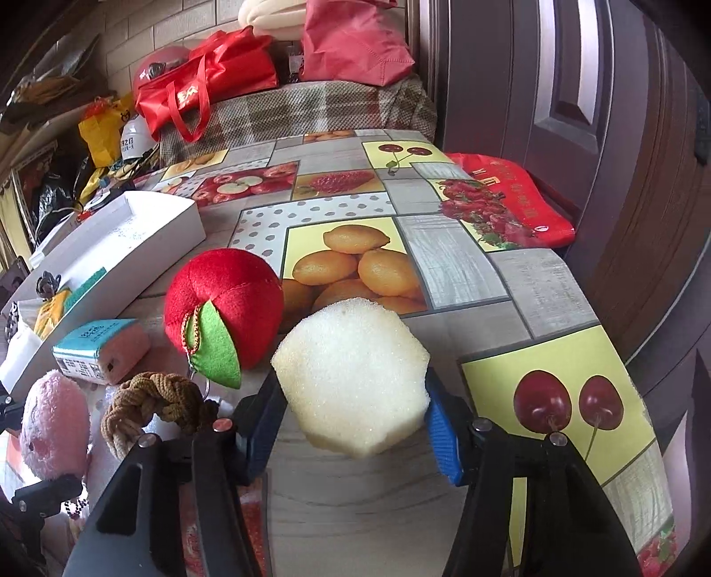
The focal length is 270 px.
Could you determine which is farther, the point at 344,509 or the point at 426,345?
the point at 426,345

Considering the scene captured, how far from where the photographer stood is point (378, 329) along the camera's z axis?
11.4 centimetres

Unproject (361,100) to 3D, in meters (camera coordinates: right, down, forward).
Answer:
(0.020, -0.447, 0.493)

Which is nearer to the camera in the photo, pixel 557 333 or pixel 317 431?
pixel 317 431

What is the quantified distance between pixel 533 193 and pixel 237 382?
2.045 ft

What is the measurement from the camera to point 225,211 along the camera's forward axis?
0.28m

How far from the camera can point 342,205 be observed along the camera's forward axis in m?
0.27

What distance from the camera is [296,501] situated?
0.10m

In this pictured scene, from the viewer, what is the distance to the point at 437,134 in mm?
580

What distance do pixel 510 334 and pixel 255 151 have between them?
509 mm

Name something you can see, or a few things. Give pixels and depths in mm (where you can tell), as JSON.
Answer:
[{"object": "blue tissue pack", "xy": [100, 349]}, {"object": "pale yellow foam chunk", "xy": [353, 382], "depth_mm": 98}, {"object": "knotted rope toy", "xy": [151, 402]}, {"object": "red cushion", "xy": [507, 200]}, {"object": "red plush apple", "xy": [222, 302], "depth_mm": 113}]

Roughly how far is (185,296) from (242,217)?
0.18 m

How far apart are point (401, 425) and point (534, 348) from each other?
0.352ft

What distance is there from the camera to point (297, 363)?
4.13 inches

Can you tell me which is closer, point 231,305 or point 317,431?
point 317,431

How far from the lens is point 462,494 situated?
0.300 feet

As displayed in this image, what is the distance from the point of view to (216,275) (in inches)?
4.66

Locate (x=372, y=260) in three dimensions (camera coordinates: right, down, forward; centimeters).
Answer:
(1.5, -3.0, 20.3)
